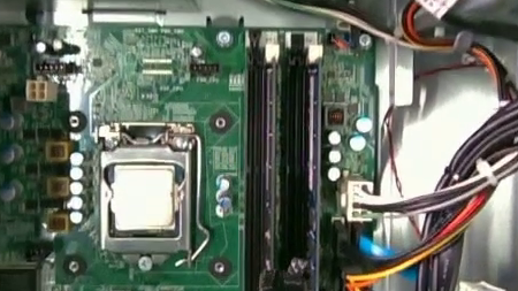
(1) To grasp the CPU socket, what opening width is needed, in centimeters? Digits only.
Solution: 4.8
